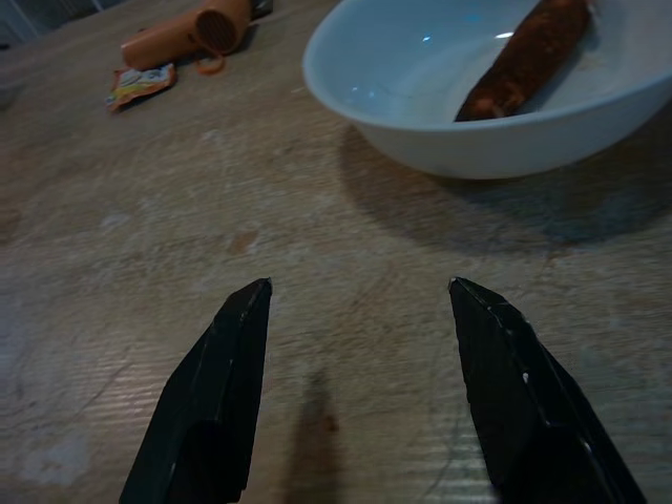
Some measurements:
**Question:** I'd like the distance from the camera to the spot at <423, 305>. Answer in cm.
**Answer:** 14.0 cm

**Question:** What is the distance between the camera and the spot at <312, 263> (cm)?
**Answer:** 16.7 cm

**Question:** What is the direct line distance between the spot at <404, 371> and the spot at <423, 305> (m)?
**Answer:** 0.023 m

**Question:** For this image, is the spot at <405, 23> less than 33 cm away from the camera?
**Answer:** yes

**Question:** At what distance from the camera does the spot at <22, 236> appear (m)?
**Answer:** 0.260 m

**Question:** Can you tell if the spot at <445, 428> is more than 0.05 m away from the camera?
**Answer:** yes

